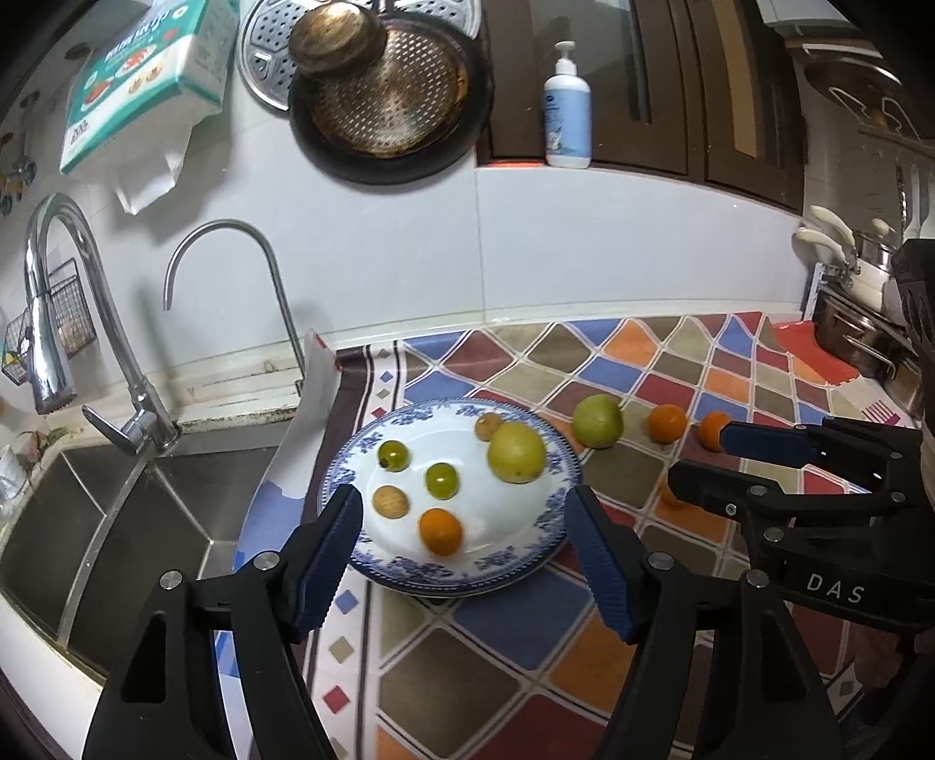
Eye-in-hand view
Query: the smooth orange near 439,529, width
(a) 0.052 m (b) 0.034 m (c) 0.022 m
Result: b
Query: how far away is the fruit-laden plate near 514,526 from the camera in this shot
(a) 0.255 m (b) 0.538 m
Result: a
